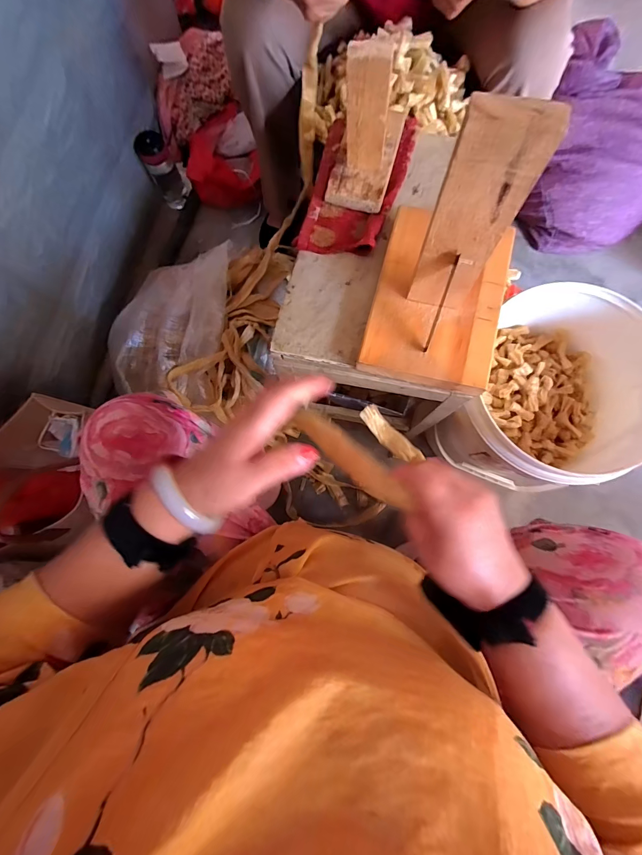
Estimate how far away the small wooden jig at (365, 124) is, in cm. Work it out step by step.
Endpoints: (383, 33), (357, 211)
Physical span ~ 20.1 cm
Apparent span = sqrt((383 - 357)**2 + (211 - 33)**2) = 180 px
Focal length ~ 350 px
Depth = focal length * physical span / apparent span = 350 * 20.1 / 180 = 39.1 cm
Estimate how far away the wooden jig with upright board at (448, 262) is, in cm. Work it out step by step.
Endpoints: (505, 96), (415, 382)
Physical span ~ 26.5 cm
Apparent span = sqrt((505 - 415)**2 + (382 - 96)**2) = 300 px
Depth = focal length * physical span / apparent span = 350 * 26.5 / 300 = 30.9 cm
